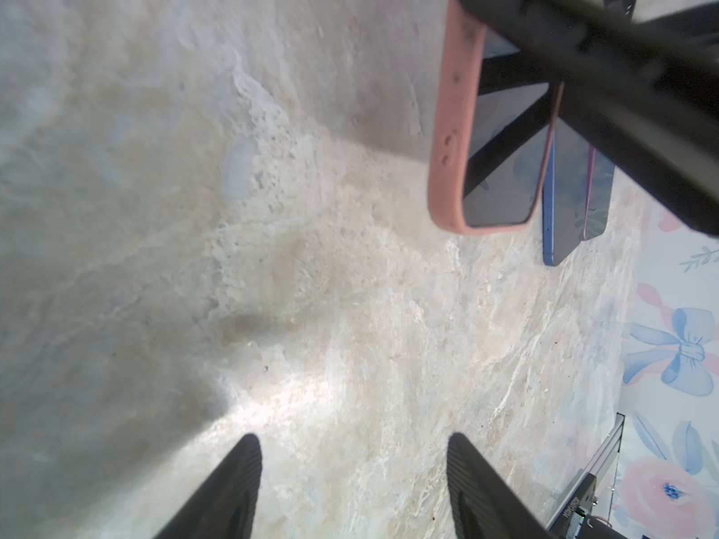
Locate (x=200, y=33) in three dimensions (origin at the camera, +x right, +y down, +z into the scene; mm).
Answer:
(-47, -64, 88)

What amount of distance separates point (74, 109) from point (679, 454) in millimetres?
880

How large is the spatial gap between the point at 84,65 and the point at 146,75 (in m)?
0.013

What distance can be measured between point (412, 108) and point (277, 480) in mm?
165

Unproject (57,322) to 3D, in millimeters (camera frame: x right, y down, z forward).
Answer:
(-78, 13, 76)

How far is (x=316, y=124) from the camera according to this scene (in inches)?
4.52

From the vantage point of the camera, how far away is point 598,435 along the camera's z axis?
49.1 cm

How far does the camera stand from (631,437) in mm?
603

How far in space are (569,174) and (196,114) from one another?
0.915 ft

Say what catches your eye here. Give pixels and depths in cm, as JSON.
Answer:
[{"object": "pink case", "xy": [445, 139], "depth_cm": 8.4}]

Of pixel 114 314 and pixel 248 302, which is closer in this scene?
pixel 114 314

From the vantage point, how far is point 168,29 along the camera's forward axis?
0.274 ft

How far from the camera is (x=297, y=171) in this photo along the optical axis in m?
0.112

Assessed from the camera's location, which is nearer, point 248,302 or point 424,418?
point 248,302

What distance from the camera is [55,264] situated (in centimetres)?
7.4

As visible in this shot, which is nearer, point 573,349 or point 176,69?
point 176,69

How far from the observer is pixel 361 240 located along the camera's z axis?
0.135m

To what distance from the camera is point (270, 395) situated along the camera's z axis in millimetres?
115
